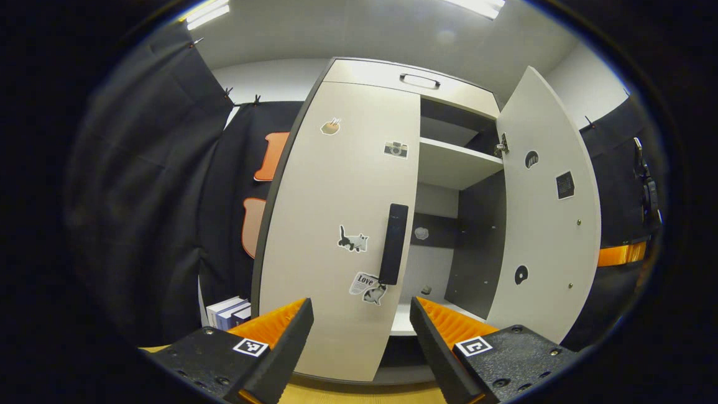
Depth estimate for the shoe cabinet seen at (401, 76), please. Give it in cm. Approx. 45.0 centimetres
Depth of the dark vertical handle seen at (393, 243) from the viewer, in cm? Approx. 31.0 centimetres
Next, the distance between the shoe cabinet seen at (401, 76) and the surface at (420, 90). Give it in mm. Approx. 81 millimetres
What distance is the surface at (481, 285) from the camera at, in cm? Approx. 42.1 centimetres
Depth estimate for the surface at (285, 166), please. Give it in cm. Approx. 37.2 centimetres
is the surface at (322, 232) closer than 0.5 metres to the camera Yes
